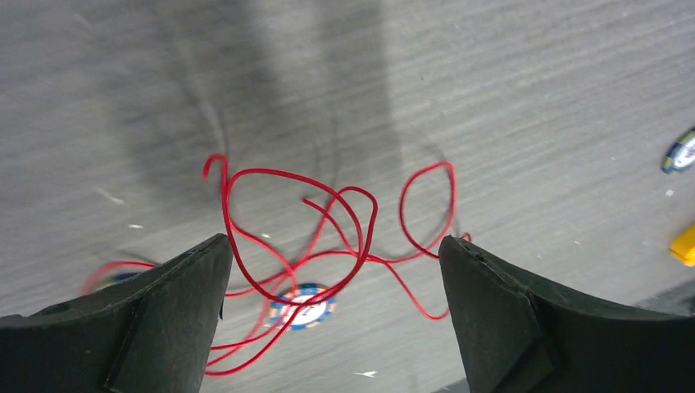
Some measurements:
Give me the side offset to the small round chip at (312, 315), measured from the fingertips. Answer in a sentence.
With respect to the gripper tips, the lateral displacement of the small round chip at (312, 315) is 18 millimeters left.
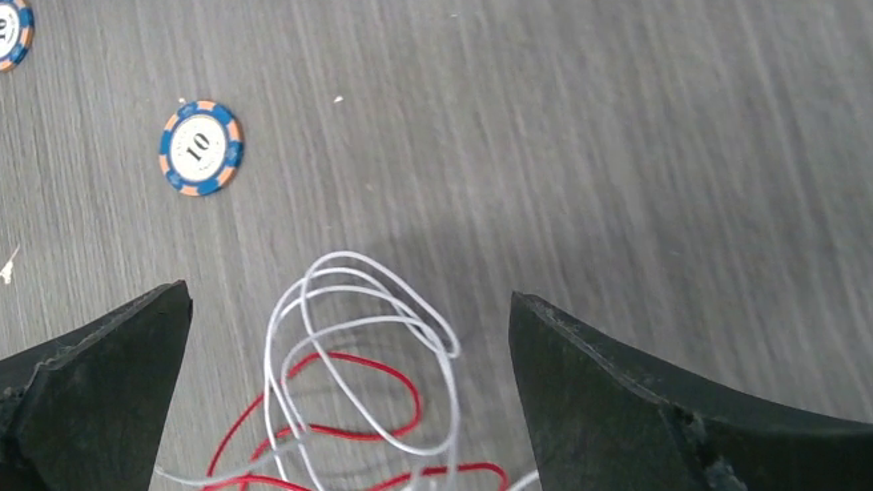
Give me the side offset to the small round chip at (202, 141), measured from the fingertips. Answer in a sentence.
With respect to the gripper tips, the lateral displacement of the small round chip at (202, 141) is 62 millimeters left.
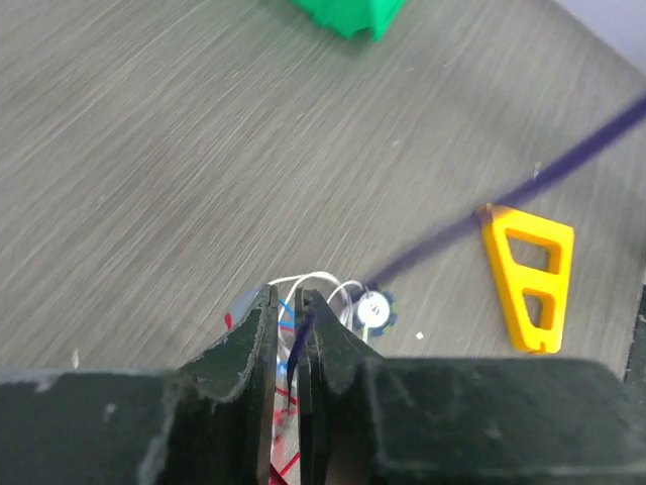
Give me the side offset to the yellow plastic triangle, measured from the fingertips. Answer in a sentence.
With respect to the gripper tips, the lateral displacement of the yellow plastic triangle is 193 millimeters right.
